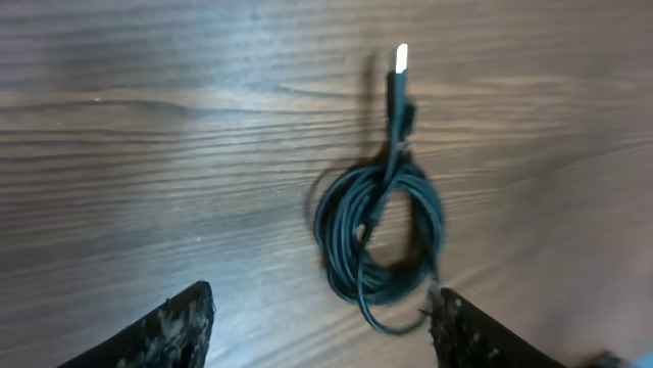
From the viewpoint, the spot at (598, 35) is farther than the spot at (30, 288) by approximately 126 mm.
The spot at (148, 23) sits 157 mm from the camera.
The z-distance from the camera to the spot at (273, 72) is 186 mm.
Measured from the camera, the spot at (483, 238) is 292 mm away.
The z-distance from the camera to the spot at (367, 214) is 220 mm.
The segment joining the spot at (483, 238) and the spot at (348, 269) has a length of 145 mm.
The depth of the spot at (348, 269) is 218 mm.
